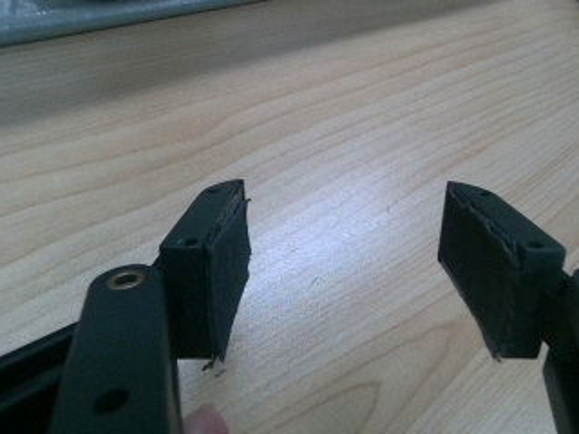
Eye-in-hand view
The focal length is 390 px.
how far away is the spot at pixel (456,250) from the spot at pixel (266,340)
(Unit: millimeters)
70
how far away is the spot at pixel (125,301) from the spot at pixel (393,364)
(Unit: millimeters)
100
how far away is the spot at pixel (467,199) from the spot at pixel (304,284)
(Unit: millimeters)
70
